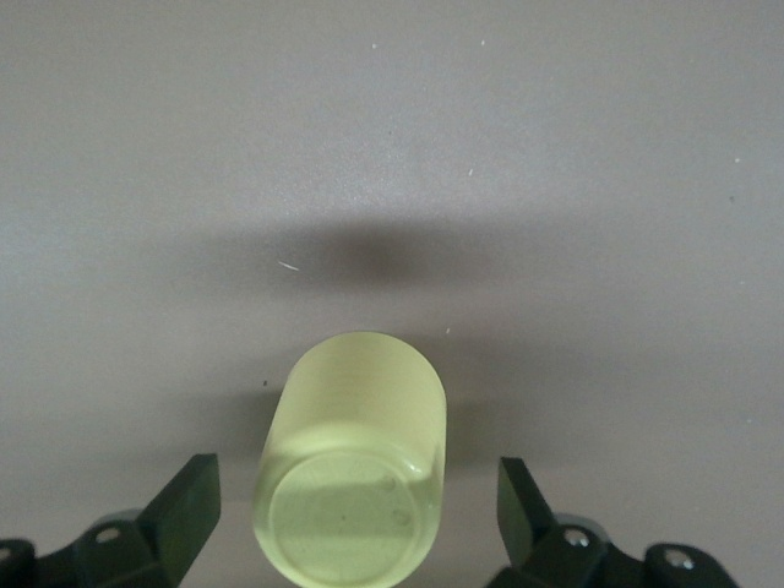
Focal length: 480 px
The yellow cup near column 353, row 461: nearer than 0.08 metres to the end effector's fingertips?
Yes

